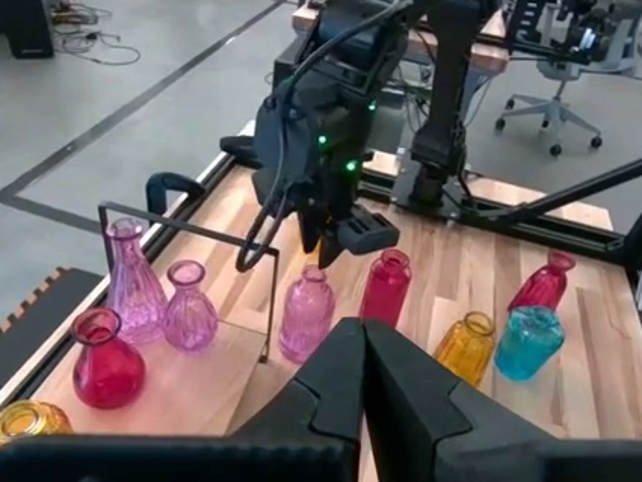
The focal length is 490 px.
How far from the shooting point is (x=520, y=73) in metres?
4.032

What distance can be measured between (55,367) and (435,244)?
0.587 metres

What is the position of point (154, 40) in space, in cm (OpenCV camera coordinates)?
(-122.6, -148.1, 363.7)

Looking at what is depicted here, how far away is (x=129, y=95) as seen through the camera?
293.3cm

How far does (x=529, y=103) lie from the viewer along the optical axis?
3464mm

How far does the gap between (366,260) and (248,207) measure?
22.4 centimetres

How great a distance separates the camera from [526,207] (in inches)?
33.62

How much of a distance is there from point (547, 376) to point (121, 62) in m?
3.394

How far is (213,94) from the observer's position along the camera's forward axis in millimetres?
3094

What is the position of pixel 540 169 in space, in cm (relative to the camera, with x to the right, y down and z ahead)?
(131.8, -42.6, 294.4)

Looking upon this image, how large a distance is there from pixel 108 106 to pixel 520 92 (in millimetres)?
2904

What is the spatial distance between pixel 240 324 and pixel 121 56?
327.2cm

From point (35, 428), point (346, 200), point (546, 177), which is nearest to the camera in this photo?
point (35, 428)

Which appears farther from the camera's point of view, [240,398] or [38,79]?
[38,79]

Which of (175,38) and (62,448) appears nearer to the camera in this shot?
(62,448)

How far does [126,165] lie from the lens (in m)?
2.385

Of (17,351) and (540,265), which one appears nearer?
(540,265)

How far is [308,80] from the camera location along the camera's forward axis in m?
0.407

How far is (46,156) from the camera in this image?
2.359 metres

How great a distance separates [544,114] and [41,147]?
3117mm

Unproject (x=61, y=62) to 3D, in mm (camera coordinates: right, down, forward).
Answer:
(-1676, -1149, 3167)

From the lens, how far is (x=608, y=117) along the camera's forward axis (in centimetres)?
370.5

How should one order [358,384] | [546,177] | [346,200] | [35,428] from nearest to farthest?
[358,384] < [35,428] < [346,200] < [546,177]
